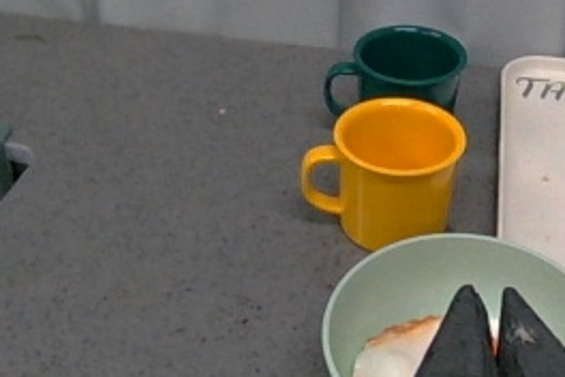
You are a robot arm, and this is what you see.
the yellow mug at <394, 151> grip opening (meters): 0.088
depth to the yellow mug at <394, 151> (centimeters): 53.2
